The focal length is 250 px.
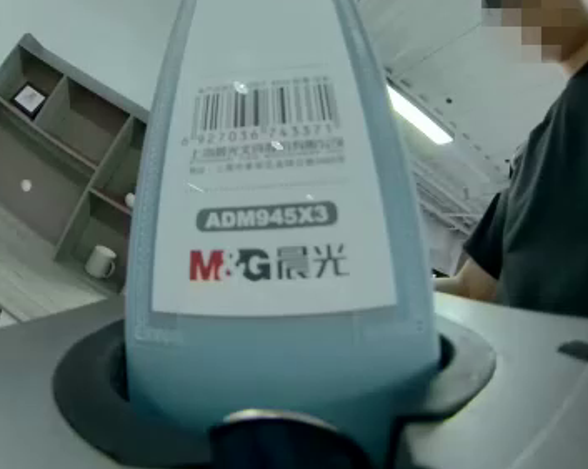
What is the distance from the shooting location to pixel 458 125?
7.581 feet

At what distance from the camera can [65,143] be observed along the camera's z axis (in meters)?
0.686

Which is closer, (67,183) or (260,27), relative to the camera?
(260,27)

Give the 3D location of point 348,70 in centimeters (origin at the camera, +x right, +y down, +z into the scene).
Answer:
(1.9, -5.2, 6.8)

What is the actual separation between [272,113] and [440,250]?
521.2cm

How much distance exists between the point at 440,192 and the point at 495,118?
1896mm

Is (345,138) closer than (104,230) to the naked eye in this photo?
Yes

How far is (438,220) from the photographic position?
4406mm

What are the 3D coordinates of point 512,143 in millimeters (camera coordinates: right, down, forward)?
(2406, -817, 2139)

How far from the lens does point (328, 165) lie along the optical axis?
0.067 m

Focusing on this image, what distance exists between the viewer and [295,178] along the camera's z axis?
6.7 centimetres

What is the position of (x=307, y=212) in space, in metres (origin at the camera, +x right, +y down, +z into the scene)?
(0.004, -0.006, 0.067)

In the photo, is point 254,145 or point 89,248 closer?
point 254,145

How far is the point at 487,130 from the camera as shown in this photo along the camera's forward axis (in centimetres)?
215.4

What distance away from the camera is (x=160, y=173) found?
0.231ft

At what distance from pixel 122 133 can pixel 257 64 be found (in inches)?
35.47

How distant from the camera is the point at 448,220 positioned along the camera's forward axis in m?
4.256

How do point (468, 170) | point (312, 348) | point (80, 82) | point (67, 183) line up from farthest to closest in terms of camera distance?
point (468, 170)
point (67, 183)
point (80, 82)
point (312, 348)

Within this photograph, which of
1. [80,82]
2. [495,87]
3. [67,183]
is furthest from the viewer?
[495,87]

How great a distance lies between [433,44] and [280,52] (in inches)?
88.73

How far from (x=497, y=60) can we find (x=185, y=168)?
7.791 ft

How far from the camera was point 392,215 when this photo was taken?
0.066 meters

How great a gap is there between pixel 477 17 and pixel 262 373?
214.9cm
